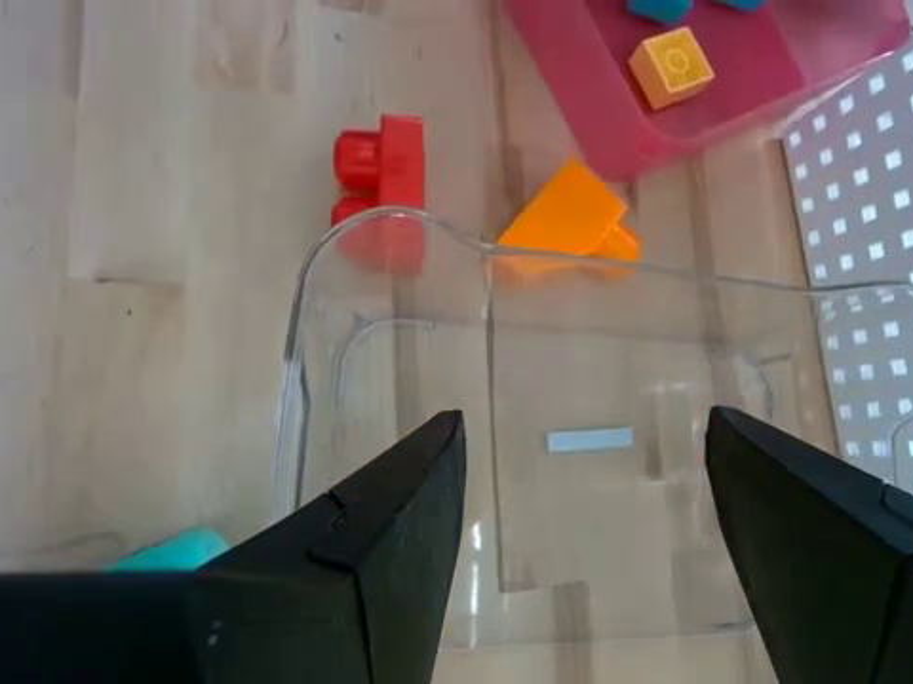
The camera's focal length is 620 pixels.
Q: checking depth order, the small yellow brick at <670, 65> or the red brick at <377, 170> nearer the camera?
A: The red brick, by the look of it.
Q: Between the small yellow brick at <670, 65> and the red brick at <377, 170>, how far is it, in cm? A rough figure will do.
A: Around 17 centimeters.
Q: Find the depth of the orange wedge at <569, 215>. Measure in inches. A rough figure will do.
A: About 11 inches from the camera.
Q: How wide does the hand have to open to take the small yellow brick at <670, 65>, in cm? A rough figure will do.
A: Approximately 4 centimeters.
